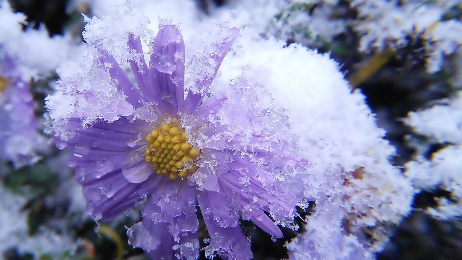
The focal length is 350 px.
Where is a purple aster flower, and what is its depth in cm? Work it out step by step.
Location: (174, 145)
Opposite edges: (69, 62), (281, 235)
Span in the image = sqrt((281 - 69)^2 + (235 - 62)^2) = 274 px
Real span: about 3.6 cm
Depth = focal length * real span / span in the image = 350 * 3.6 / 274 = 4.6 cm
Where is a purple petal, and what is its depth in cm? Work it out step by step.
Location: (167, 69)
Opposite edges: (167, 25), (168, 114)
Span in the image = sqrt((168 - 167)^2 + (114 - 25)^2) = 89 px
Real span: about 1.1 cm
Depth = focal length * real span / span in the image = 350 * 1.1 / 89 = 4.3 cm
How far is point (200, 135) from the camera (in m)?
0.05
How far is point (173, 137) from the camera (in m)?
0.05
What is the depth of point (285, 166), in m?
0.04
